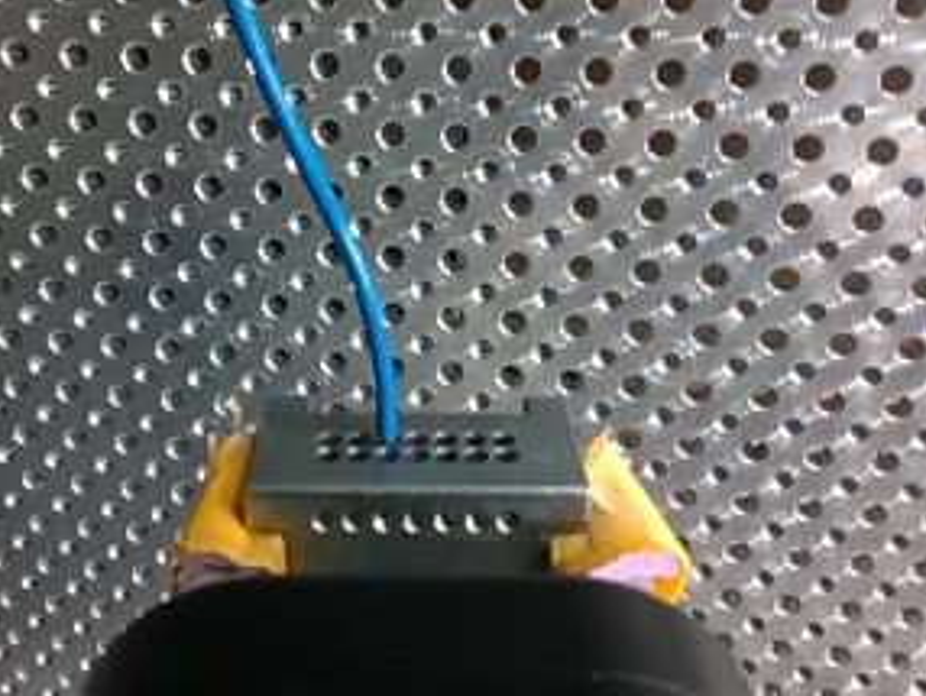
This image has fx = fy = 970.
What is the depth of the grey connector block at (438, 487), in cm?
12.4
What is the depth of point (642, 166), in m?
0.29
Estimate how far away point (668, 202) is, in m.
0.29
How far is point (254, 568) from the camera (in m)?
0.12
